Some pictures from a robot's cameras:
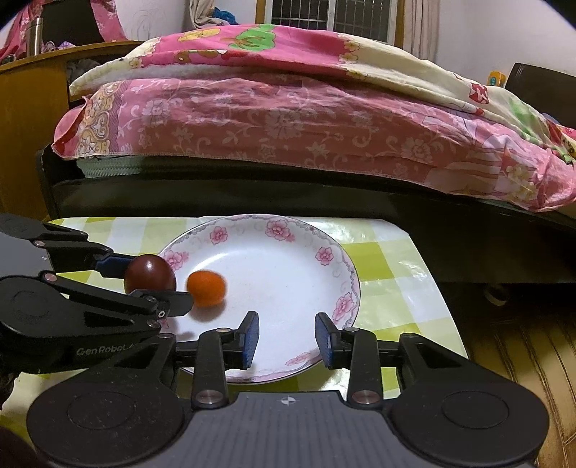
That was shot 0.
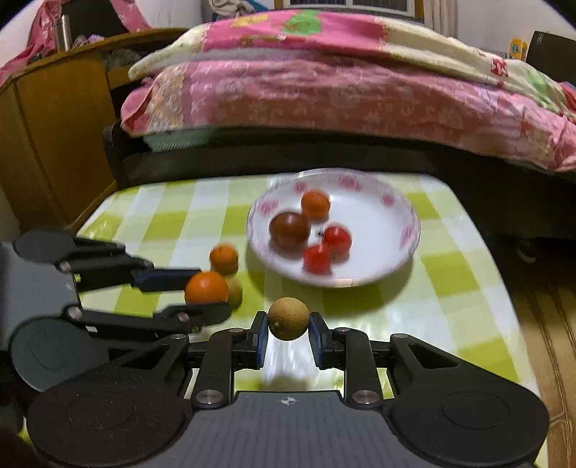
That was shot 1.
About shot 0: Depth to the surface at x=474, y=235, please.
The depth is 13.4 in.
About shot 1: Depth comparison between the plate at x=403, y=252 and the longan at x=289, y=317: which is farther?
The plate is the farther one.
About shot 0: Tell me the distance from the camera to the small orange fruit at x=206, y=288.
The small orange fruit at x=206, y=288 sits about 8.1 in away.
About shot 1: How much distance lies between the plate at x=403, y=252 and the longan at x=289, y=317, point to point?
About 5.9 in, straight-line.
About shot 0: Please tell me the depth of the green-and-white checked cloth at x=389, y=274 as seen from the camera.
Close to 10.4 in.
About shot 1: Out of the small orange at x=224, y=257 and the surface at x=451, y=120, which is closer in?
That would be the small orange at x=224, y=257.
